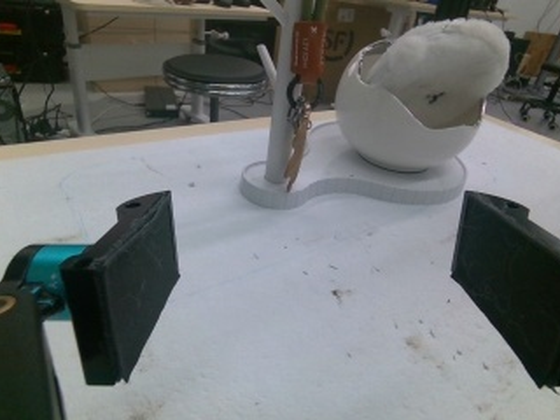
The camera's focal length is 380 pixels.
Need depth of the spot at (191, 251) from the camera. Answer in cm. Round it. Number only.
24

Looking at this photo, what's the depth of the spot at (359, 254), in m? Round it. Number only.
0.27

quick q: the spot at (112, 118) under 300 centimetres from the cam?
Yes.

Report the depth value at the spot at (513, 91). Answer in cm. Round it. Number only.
371

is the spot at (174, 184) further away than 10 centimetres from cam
Yes.

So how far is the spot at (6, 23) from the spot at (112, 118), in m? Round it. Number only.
0.81

